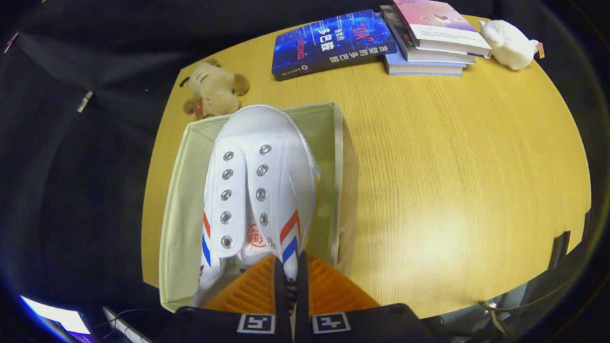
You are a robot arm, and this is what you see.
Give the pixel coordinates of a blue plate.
I can't spot any blue plate.
Compute the norm of the vector from pixel (x=269, y=186) to pixel (x=177, y=186). Answer in cm.
They're about 16.7 cm apart.
Estimate how far from the lens the blue book near (x=331, y=42) is. Answer in cm.
It's 38.5 cm away.
Any open cream storage box in view? Reply YES or NO.
YES.
Give a pixel on a small brown plush toy, and its distance along the optical axis in cm.
(x=213, y=90), 45.5 cm
please estimate depth for pixel (x=368, y=112)
Answer in cm.
That's 37.5 cm.
What is the distance between the camera and the wooden table near (x=449, y=173)? Answer in cm.
I'd say 29.2 cm.
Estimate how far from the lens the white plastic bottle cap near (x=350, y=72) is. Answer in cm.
I can't find the white plastic bottle cap in this picture.
